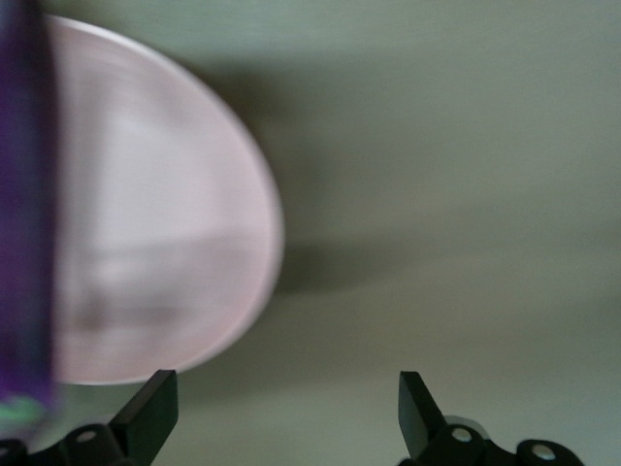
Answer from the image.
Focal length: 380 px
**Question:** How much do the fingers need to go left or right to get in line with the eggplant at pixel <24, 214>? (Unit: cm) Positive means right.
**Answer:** -12

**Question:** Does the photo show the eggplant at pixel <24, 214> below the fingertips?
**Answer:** no

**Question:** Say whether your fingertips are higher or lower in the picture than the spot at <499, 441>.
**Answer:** higher

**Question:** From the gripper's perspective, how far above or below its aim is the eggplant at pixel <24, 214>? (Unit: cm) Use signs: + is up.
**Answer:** 7

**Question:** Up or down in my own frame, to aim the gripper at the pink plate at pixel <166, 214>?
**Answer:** up

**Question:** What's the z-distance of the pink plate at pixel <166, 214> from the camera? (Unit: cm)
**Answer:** 21

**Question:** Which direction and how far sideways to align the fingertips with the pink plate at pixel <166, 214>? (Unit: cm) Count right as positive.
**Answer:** -7

